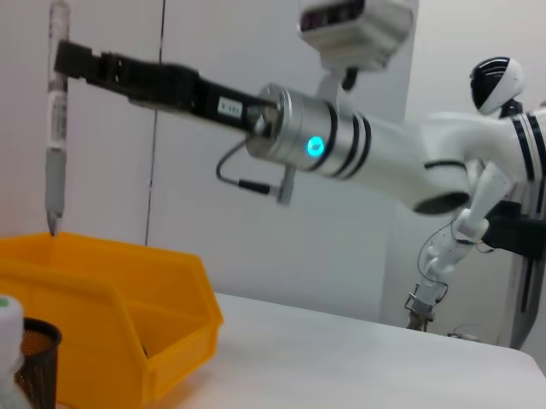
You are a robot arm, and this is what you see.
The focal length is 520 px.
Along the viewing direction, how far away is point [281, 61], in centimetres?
80.9
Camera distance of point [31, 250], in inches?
21.6
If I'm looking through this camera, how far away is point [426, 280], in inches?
71.9
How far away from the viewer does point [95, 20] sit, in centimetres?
84.1
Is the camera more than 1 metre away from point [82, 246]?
No.
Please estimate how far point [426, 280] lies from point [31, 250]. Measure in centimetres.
152.2
